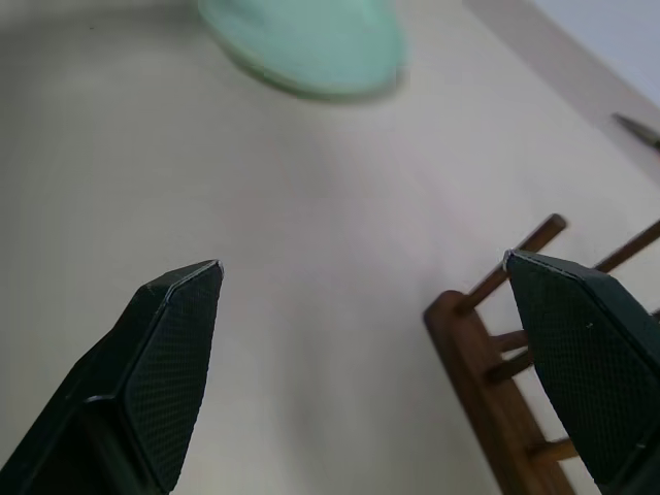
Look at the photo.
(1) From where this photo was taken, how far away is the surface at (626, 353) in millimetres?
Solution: Roughly 62 mm.
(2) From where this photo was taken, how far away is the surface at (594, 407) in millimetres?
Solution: Roughly 69 mm.
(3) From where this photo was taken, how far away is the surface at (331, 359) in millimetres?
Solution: Roughly 202 mm.
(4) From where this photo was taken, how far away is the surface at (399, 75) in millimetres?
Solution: Roughly 383 mm.
